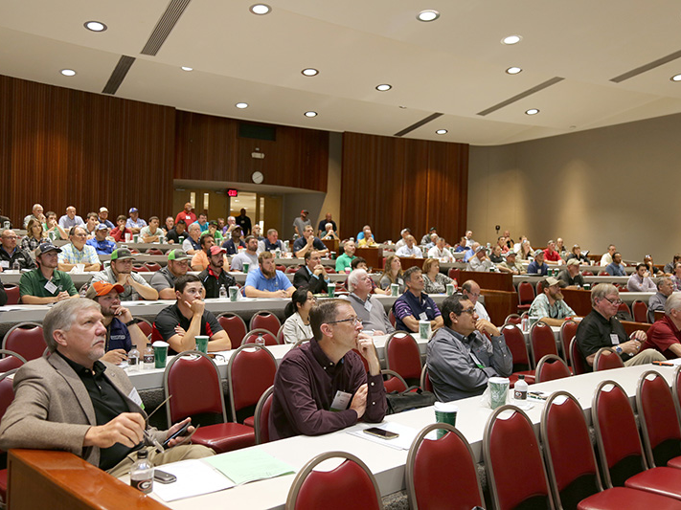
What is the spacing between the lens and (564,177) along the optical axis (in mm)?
18144

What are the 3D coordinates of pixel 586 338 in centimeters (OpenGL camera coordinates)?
(212, -72, -498)

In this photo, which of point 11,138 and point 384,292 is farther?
point 11,138

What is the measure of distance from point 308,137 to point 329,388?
630 inches

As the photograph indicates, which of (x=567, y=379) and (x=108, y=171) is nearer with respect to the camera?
(x=567, y=379)

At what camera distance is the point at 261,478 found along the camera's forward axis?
2.09 m

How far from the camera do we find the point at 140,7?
8.06 m

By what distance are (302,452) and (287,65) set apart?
30.9 feet

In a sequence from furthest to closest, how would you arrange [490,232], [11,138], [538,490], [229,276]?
[490,232] > [11,138] > [229,276] > [538,490]

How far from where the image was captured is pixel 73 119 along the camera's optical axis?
1416 centimetres

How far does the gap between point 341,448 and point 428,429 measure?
15.5 inches

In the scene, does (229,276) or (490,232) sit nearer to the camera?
(229,276)

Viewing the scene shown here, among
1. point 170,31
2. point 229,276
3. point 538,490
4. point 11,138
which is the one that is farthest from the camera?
point 11,138

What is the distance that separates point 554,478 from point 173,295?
452cm

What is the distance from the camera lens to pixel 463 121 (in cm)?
1635

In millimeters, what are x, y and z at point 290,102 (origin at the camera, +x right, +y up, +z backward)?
(-1253, 3843, -14766)

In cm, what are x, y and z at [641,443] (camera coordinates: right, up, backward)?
(171, -107, -328)

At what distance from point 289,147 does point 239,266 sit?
950 centimetres

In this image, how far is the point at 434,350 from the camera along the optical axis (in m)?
3.97

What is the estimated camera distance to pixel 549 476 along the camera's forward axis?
2789 millimetres

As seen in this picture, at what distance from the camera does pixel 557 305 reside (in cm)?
690

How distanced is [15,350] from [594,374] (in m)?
4.05

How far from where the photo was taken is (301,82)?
38.3ft
